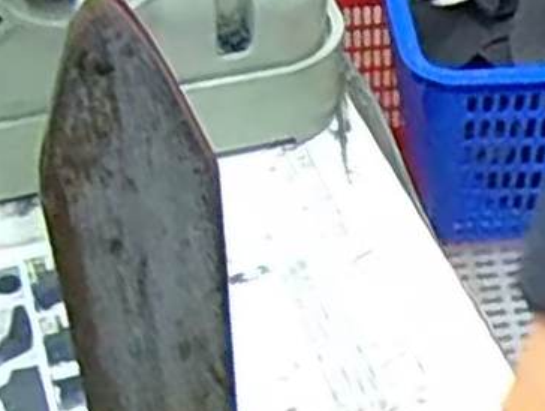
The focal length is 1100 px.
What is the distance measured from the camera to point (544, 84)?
919 millimetres

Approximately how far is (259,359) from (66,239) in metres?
0.217

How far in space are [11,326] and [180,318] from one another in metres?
0.212

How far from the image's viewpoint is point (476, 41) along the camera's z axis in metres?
1.076

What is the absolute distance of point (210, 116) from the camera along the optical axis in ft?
1.728

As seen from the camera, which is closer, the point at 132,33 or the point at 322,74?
the point at 132,33

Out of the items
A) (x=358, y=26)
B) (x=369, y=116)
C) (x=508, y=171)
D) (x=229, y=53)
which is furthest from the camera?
(x=358, y=26)

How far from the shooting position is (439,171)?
1.013 meters

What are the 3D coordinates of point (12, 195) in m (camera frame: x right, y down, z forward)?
(-0.122, -0.005, 0.519)

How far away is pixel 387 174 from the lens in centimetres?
55.0

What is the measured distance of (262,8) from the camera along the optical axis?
51.6 cm

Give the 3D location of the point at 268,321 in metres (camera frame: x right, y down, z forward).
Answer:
(-0.002, 0.050, 0.473)

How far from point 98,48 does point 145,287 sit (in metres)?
0.071

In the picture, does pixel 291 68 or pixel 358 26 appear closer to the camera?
pixel 291 68

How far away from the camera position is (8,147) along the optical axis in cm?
49.9

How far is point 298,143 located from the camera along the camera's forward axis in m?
0.559

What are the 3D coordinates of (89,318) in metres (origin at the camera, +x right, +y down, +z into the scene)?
(-0.045, 0.028, 0.272)

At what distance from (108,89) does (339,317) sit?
26.3 cm

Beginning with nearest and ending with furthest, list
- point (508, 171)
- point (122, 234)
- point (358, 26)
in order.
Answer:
point (122, 234)
point (508, 171)
point (358, 26)

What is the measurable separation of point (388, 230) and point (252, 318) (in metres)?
0.084

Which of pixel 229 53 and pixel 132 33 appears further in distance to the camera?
pixel 229 53

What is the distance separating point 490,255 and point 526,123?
0.171 metres

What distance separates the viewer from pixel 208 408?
1.007ft
